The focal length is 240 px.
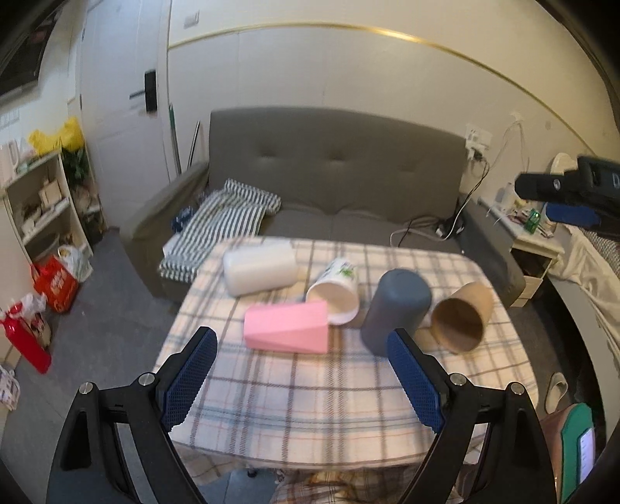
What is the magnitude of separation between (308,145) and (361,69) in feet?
1.43

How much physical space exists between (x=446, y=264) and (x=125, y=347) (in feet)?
3.79

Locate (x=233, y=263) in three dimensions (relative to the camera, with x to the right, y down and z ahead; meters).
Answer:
(-0.093, -0.002, 0.321)

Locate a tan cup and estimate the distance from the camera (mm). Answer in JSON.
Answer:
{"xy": [460, 318], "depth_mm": 324}

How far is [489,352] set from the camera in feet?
0.89

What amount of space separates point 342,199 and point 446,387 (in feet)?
3.21

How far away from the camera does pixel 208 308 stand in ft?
1.10

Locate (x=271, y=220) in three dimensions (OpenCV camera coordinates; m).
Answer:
(-0.115, -0.176, 0.929)

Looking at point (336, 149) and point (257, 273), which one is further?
point (336, 149)

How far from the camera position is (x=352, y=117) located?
0.80m

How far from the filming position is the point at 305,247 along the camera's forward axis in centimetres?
46.4

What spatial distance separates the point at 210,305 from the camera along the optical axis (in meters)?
0.34

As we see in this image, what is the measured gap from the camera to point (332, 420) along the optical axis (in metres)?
0.22

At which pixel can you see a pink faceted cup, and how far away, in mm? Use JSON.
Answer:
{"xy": [286, 328], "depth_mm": 255}

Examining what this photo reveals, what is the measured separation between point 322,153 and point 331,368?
855mm

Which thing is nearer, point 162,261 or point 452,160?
point 162,261

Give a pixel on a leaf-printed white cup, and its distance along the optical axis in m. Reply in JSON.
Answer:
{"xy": [336, 291], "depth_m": 0.300}

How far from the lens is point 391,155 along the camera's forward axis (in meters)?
0.85

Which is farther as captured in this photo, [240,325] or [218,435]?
[240,325]

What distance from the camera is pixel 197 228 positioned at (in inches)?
30.88
